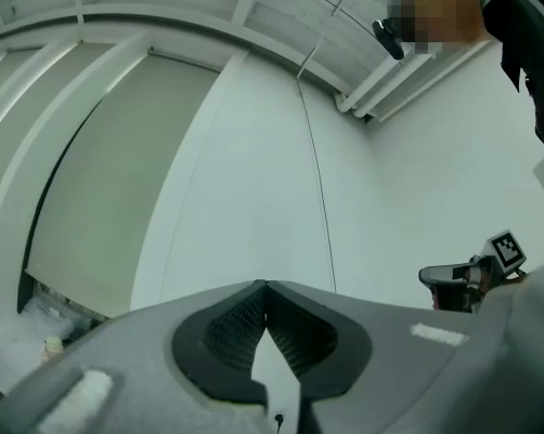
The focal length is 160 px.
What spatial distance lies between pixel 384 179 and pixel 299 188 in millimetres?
971

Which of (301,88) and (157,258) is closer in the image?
(157,258)

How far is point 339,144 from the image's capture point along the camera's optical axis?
1.11 meters

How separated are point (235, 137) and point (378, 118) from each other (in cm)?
145.1

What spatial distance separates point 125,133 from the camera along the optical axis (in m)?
0.64

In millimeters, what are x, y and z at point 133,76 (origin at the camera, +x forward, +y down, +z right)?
(682, -990, -974)

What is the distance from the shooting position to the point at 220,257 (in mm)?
558

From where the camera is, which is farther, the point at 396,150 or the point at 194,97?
the point at 396,150

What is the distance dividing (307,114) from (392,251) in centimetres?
118.7

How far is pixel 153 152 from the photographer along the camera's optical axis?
2.336 ft

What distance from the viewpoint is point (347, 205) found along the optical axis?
94.1 centimetres

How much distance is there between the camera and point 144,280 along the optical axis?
422 mm

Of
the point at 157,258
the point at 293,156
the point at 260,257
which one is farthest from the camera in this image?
the point at 293,156

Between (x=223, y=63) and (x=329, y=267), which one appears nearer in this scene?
(x=329, y=267)

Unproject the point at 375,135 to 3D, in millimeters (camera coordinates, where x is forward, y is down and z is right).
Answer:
(1389, -792, 1052)

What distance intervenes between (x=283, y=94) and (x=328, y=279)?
119.4 centimetres

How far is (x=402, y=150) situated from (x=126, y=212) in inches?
76.41

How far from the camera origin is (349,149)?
115.3cm

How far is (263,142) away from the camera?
0.78 metres

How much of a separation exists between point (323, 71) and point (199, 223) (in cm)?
153.7

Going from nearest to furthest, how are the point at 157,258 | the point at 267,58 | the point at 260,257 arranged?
1. the point at 157,258
2. the point at 260,257
3. the point at 267,58

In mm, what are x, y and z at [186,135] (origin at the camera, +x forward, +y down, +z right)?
(589, -342, -358)

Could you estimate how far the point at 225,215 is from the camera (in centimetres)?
60.1
